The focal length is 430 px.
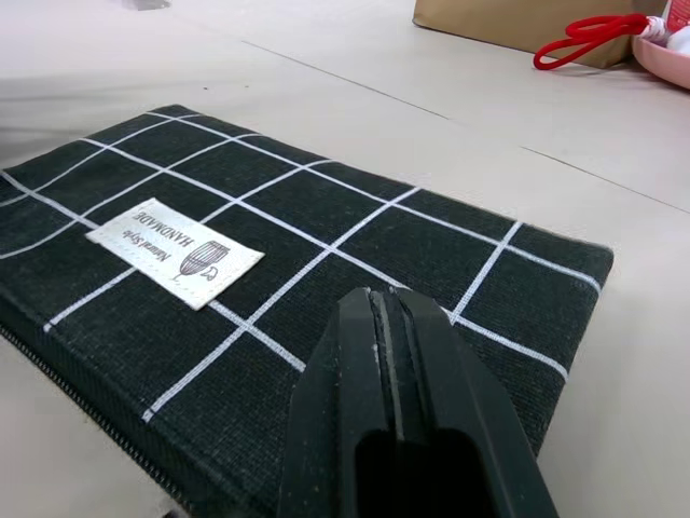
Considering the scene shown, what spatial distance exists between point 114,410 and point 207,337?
0.026m

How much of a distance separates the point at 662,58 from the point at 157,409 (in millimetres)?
411

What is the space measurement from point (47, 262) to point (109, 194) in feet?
0.135

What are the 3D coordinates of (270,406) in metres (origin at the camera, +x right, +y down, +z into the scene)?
(-0.016, 0.033, 0.095)

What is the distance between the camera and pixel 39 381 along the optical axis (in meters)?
0.130

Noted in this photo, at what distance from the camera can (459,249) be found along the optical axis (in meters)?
0.137

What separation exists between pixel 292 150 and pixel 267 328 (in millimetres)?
107

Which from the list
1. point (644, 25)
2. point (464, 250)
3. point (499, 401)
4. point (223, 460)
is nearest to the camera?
point (499, 401)

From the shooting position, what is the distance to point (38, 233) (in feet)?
0.485

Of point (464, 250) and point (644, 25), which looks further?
point (644, 25)

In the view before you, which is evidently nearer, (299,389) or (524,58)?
(299,389)

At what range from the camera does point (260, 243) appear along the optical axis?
140 millimetres

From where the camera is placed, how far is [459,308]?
0.387 ft

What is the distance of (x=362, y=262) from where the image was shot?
13.3 centimetres

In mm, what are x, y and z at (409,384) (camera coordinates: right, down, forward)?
(10, 19, 64)

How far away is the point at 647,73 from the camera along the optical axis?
367 millimetres

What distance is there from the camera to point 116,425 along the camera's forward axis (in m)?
0.098

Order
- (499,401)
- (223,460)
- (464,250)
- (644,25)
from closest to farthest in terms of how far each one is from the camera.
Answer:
1. (499,401)
2. (223,460)
3. (464,250)
4. (644,25)

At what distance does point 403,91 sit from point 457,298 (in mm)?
240

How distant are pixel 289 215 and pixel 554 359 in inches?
3.74

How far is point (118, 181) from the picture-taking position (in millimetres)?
174

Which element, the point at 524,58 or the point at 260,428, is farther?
the point at 524,58

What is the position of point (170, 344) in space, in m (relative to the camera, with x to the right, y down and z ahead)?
(-0.043, 0.022, 0.108)
